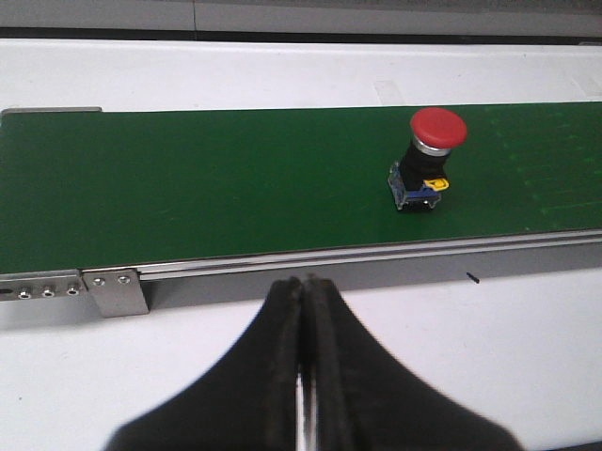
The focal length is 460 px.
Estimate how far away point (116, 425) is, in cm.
31.2
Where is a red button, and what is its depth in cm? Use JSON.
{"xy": [437, 127], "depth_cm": 31.7}
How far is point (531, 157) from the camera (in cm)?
41.3
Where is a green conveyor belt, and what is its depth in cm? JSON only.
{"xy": [103, 188], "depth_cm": 34.2}
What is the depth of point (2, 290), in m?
0.295
